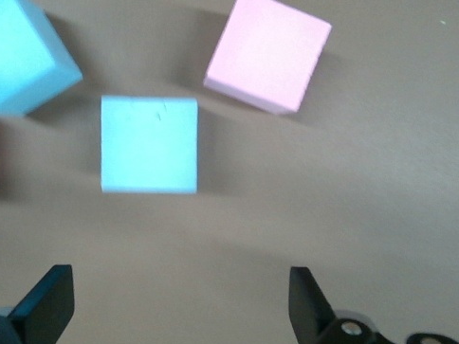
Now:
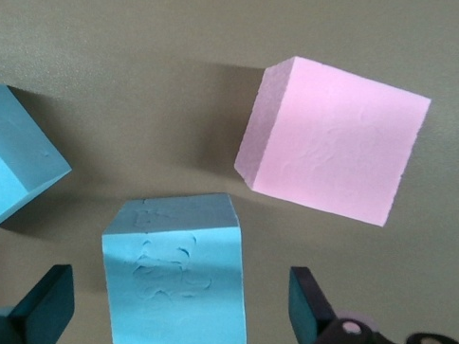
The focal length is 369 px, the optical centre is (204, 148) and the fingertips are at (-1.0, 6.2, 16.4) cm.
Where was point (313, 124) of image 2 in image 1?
[251, 35]
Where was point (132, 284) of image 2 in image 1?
[119, 134]
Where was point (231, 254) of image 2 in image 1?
[190, 120]
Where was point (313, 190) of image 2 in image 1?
[249, 80]
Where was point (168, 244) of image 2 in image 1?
[147, 110]
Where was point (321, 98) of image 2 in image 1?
[257, 17]
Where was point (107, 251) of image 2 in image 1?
[105, 110]
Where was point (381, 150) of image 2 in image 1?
[296, 56]
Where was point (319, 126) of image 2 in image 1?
[255, 36]
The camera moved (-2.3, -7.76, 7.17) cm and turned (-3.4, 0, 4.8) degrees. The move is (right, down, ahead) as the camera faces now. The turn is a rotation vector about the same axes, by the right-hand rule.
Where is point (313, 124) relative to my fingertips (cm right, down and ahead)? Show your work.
Same point in image 1: (251, 35)
Lens distortion: small
With the camera's turn undone = (251, 35) rotated by (3.4, 0, -4.8) degrees = (241, 7)
Parallax in y = 7 − 124 = -117 px
Pixels from centre = 7 − 148 = -141 px
Depth = (focal length × move down − pixels from centre × move ahead) / parallax = (369 × (-7.76) − (-141) × 7.17) / (-117) = (-2863.44 − (-1010.97)) / (-117) = -1852.47 / (-117) = 15.8 cm
Right of the camera = (x − centre x) × depth / focal length = (313 − 204) × 15.8 / 369 = 4.7 cm
Down from the camera = (y − centre y) × depth / focal length = (124 − 148) × 15.8 / 369 = -1.0 cm
From the fingertips = (right, down, depth) − fingertips = (4.7, -1.0, 15.8) − (-1.0, 6.2, 16.4) = (5.7, -7.2, -0.6) cm
If I closed now, would that point be between the fingertips? no
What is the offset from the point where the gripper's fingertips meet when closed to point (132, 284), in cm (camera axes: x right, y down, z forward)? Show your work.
Same point in image 1: (119, 134)
Lens distortion: small
With the camera's turn undone = (119, 134) rotated by (3.4, 0, -4.8) degrees = (117, 119)
Parallax in y = 119 − 284 = -165 px
Pixels from centre = 119 − 148 = -29 px
Depth = (focal length × move down − pixels from centre × move ahead) / parallax = (369 × (-7.76) − (-29) × 7.17) / (-165) = (-2863.44 − (-207.93)) / (-165) = -2655.51 / (-165) = 16.1 cm
Right of the camera = (x − centre x) × depth / focal length = (132 − 204) × 16.1 / 369 = -3.1 cm
Down from the camera = (y − centre y) × depth / focal length = (284 − 148) × 16.1 / 369 = 5.9 cm
From the fingertips = (right, down, depth) − fingertips = (-3.1, 5.9, 16.1) − (-1.0, 6.2, 16.4) = (-2.1, -0.3, -0.3) cm
If I closed now, would that point be between the fingertips? maybe
